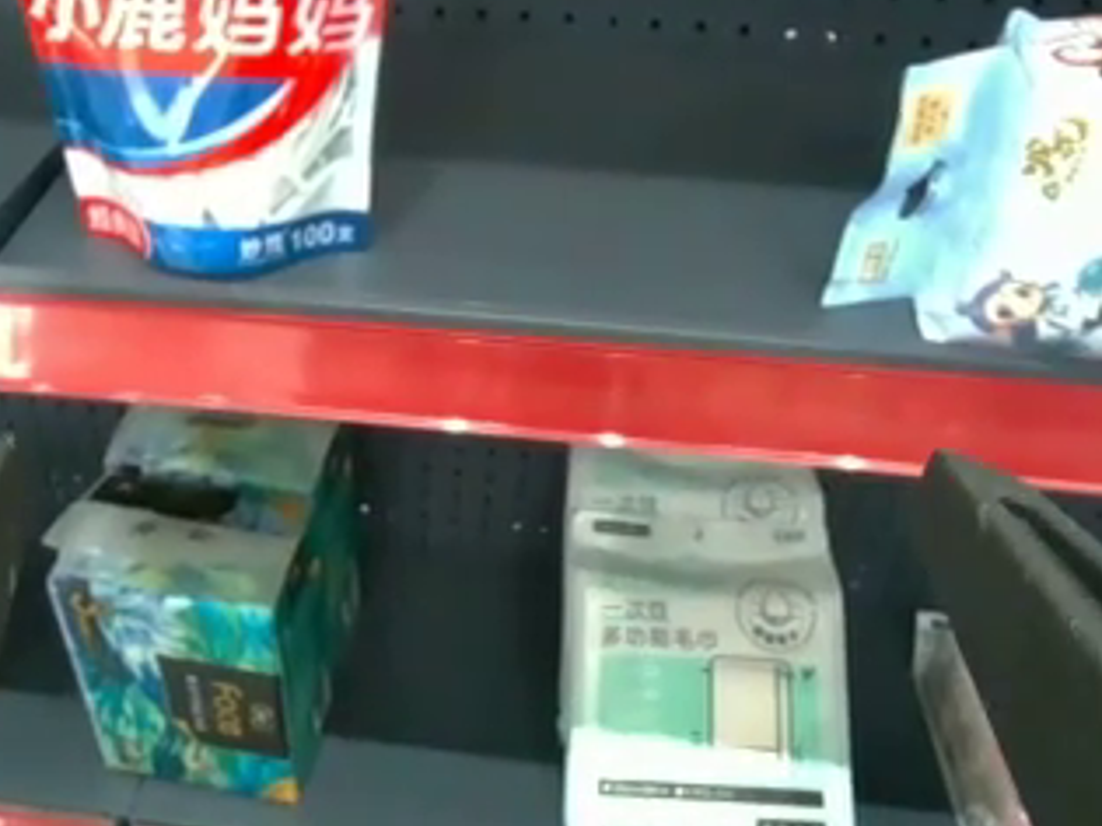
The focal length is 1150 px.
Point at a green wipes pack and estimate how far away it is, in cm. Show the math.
Pixel: (701, 708)
Opposite edges: (564, 672), (844, 672)
Size in the image = 844 - 564 = 280 px
Actual size: about 16.9 cm
Distance = focal length * actual size / size in the image = 1150 * 16.9 / 280 = 69.4 cm
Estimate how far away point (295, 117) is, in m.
0.429
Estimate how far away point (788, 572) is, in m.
0.712
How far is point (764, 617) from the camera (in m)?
0.699
